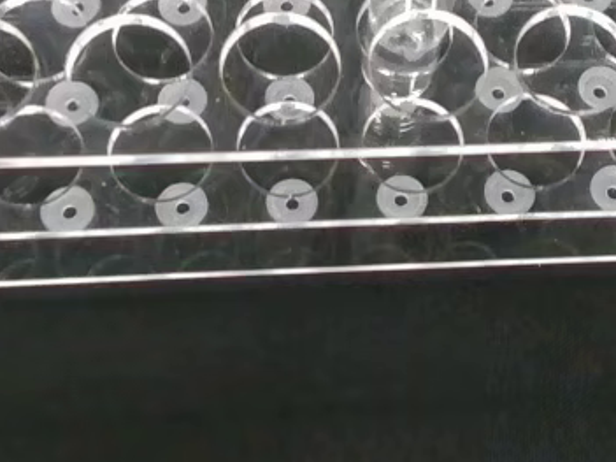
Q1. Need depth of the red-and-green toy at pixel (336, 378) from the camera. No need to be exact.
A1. Not in this picture.

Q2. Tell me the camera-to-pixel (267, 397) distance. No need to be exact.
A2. 0.23m.

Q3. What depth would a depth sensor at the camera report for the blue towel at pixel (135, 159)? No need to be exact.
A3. Not in frame.

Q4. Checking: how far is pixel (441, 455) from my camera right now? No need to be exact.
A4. 0.22m.

